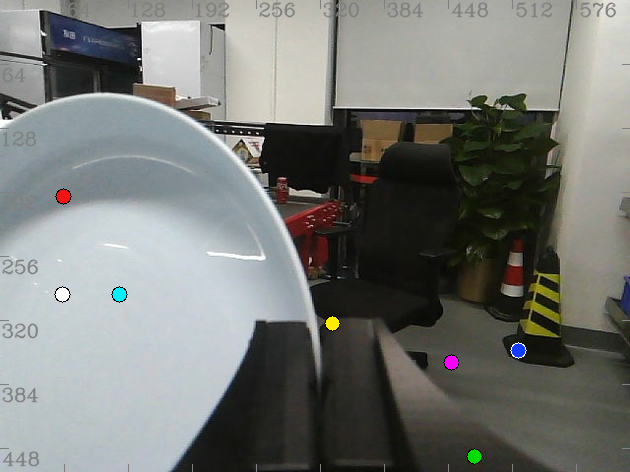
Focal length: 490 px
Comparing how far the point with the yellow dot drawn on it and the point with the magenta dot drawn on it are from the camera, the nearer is the point with the yellow dot drawn on it.
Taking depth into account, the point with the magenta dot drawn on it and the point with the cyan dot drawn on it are 236.9cm apart.
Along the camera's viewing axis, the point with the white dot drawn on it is 15.7cm out.
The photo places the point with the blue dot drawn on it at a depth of 242.3cm.
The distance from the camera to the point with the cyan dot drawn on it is 15.5cm.
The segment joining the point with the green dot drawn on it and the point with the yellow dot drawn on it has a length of 4.8cm.
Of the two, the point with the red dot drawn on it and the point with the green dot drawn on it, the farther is the point with the red dot drawn on it.
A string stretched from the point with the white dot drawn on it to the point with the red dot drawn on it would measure 3.2cm.
